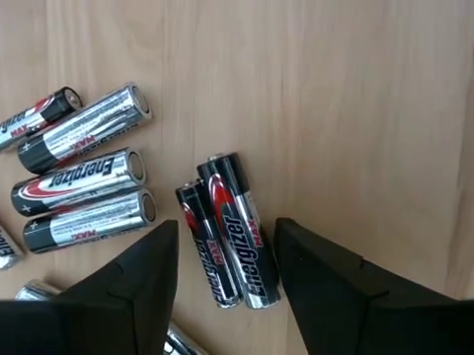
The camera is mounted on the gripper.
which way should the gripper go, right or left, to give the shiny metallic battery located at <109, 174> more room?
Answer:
Right
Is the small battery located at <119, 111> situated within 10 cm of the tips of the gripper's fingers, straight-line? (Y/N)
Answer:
Y
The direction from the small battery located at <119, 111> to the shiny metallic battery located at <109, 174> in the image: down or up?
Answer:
Down
